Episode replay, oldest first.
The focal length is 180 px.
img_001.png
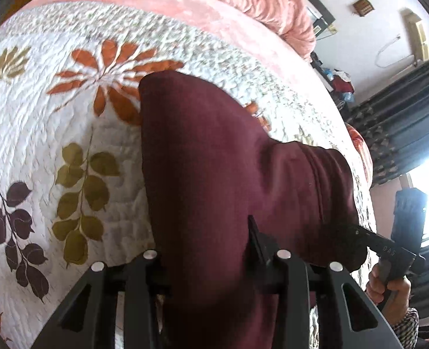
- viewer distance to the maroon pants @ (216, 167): 11 cm
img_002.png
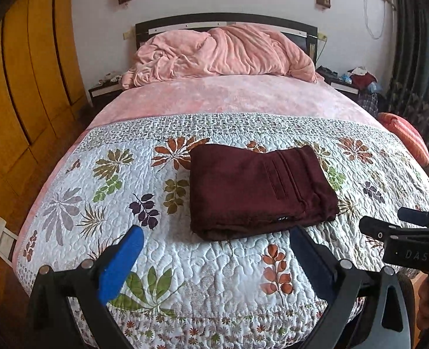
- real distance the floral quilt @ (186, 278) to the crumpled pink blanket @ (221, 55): 130 cm
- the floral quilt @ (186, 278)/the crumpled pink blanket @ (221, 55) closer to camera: The floral quilt
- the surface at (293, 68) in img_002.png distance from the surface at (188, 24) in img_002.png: 110 cm
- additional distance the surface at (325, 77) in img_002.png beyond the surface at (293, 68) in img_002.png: 27 cm
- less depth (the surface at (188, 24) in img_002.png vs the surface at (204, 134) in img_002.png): The surface at (204, 134) in img_002.png
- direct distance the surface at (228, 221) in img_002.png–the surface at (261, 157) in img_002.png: 18 cm
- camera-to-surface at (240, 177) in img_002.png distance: 34 cm
